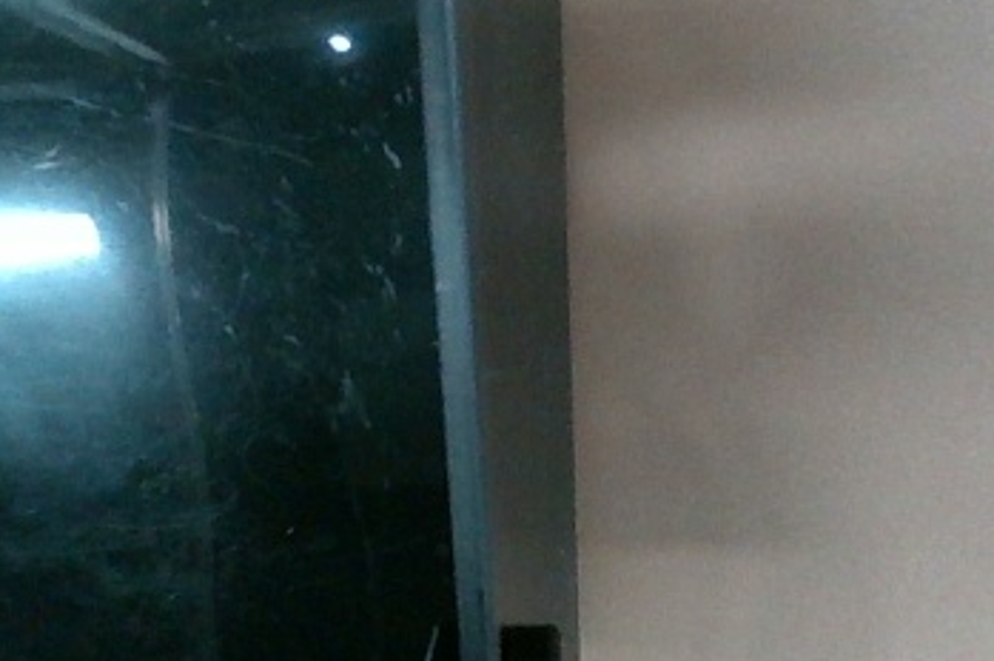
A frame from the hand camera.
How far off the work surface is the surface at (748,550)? 0.0 cm
